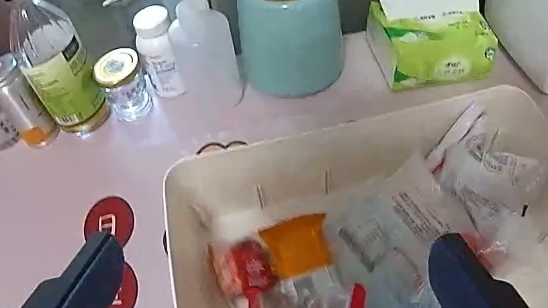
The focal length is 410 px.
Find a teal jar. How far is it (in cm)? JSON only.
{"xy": [290, 26], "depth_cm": 37.7}
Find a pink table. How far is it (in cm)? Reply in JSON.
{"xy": [19, 208], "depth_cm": 39.0}
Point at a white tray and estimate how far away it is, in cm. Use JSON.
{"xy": [341, 131], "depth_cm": 31.5}
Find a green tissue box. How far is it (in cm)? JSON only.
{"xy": [432, 46], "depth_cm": 39.8}
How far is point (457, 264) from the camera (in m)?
0.093
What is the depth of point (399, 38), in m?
0.402
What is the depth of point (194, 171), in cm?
31.1
